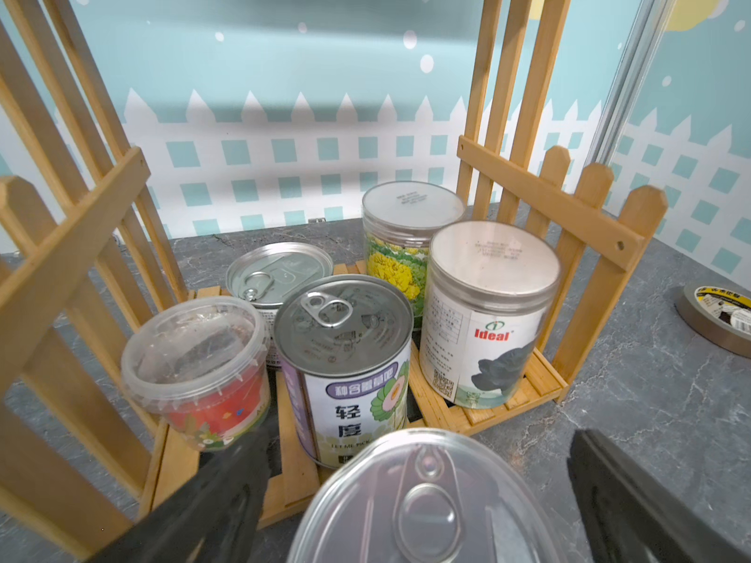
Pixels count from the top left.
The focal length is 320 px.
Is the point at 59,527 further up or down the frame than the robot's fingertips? down
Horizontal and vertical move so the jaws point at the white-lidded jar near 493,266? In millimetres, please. right 47 millimeters and up 5 millimeters
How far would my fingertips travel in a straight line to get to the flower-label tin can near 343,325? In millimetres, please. 88 millimeters
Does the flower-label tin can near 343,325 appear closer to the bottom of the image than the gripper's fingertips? no
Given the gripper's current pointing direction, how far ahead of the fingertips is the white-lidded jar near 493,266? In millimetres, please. 109 millimeters
